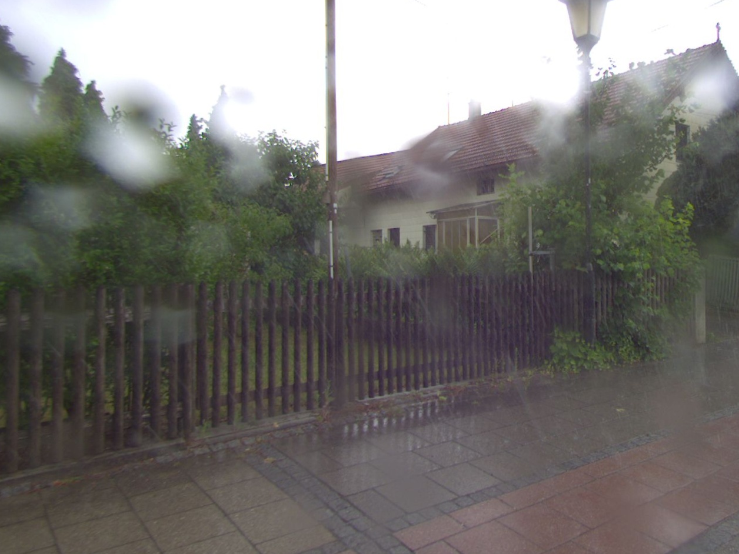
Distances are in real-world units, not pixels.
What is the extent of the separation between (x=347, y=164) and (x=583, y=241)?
2410 centimetres

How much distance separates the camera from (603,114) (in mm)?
6993

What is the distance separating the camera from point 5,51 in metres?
3.64

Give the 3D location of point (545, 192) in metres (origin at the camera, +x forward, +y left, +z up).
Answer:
(7.07, -2.20, 1.01)

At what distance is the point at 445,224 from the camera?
62.8ft

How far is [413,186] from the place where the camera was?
22876mm

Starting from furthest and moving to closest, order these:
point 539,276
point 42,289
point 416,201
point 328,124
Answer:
1. point 416,201
2. point 328,124
3. point 539,276
4. point 42,289

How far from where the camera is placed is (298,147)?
12.4m

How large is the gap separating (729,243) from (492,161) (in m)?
7.64

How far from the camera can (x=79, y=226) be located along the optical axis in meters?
3.78

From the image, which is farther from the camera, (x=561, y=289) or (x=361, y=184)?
(x=361, y=184)

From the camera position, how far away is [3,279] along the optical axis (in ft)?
12.2

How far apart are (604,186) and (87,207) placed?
601cm

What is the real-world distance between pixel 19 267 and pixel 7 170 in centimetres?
56

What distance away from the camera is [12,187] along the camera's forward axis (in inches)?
145

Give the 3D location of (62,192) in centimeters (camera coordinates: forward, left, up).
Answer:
(391, 192, 53)

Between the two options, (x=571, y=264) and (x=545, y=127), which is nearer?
(x=571, y=264)

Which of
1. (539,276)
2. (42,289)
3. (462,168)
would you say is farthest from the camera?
(462,168)

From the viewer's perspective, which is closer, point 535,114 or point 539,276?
point 539,276

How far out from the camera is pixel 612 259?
673cm

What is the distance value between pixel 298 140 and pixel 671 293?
7.95 metres

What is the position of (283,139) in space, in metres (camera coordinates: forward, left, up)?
(12.27, 1.75, 2.75)

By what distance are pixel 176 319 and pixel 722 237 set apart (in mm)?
12066
